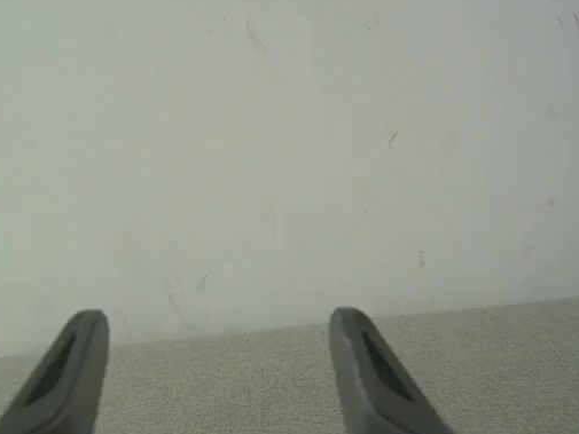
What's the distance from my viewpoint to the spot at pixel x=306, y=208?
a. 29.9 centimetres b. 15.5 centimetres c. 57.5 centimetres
c.
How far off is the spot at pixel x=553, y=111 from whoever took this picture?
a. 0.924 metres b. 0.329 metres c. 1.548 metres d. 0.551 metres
d.
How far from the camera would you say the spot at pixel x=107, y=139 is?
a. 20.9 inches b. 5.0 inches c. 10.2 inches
a.
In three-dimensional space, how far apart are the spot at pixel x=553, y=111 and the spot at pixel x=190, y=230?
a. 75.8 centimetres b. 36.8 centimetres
b.
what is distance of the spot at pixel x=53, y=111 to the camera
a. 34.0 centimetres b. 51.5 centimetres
b.
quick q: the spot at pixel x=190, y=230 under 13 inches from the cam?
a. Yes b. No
b.
